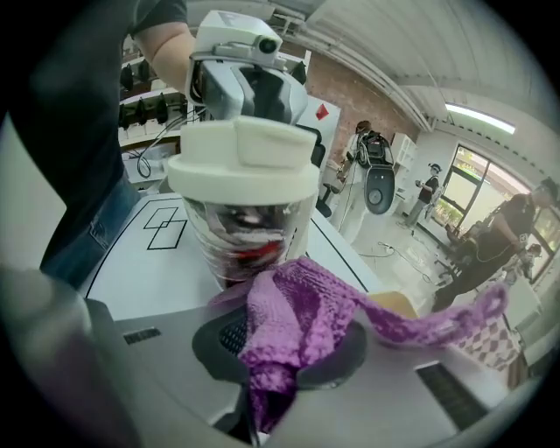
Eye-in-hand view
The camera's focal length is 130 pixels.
### What depth would a depth sensor at the camera report for the spot at (x=329, y=166)? Roughly is fine.
It's 2.2m away.

### The spot at (x=341, y=129) vs the spot at (x=316, y=117): is the first one nearer the camera? Return a boolean.
False

### How far is the spot at (x=333, y=151) away from the spot at (x=357, y=245)? Roughly is fine.
Just about 1.9m.

### how far past the spot at (x=357, y=245) is the spot at (x=387, y=227), depth-wise
Roughly is fine.
Estimated 0.6m.

### is the camera less than 0.9m away from the spot at (x=335, y=184)
Return a boolean.
False

### The spot at (x=333, y=151) is how far from the camera? Roughly is fine.
That's 2.4m.

### How far off is the spot at (x=341, y=129) from the spot at (x=387, y=227)? Roughly is fine.
Just about 2.2m.

### If you stretched a string from the spot at (x=316, y=117) straight to the spot at (x=329, y=166), how long would it be? Roughly is fine.
approx 1.1m

